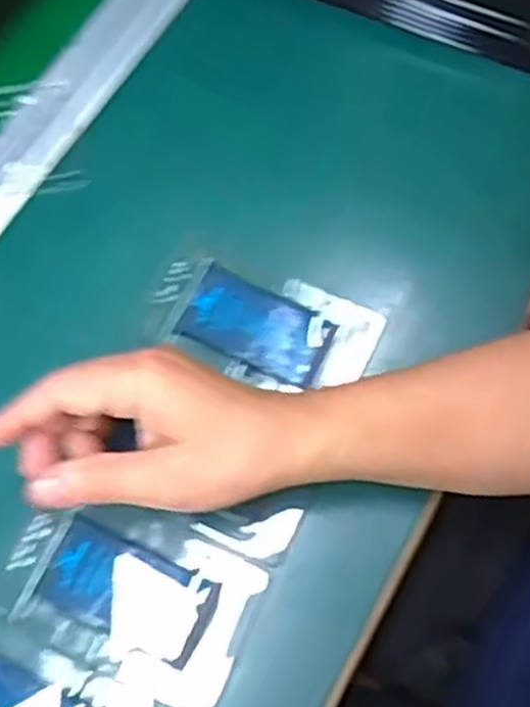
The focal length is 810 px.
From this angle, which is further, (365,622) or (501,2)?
(501,2)

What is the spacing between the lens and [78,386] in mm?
362

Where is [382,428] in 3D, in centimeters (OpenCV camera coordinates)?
(5.3, 3.4, 36.9)

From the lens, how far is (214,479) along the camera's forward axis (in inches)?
13.97

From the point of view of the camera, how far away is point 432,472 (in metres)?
0.397

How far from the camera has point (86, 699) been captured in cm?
41.7

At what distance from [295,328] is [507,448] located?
0.447 feet

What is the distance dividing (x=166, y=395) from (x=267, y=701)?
0.174 m

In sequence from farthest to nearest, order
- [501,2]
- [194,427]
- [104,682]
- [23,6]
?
[23,6] > [501,2] > [104,682] > [194,427]

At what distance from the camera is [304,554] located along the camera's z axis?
1.406ft

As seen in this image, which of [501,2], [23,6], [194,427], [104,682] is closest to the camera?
[194,427]

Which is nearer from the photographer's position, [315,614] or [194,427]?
[194,427]

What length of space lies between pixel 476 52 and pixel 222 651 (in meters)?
0.390

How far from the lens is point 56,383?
1.193ft

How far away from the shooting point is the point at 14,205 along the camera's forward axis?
1.621 feet

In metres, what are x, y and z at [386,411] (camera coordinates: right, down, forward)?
(0.056, 0.026, 0.373)

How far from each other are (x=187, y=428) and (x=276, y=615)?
0.130 metres

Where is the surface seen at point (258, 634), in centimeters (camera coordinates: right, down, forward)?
(-0.2, 14.1, 42.5)

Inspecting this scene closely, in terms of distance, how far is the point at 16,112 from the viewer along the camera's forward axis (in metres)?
0.522

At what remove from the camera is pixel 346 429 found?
0.365 meters

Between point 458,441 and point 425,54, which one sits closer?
point 458,441

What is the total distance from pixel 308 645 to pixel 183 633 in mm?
64
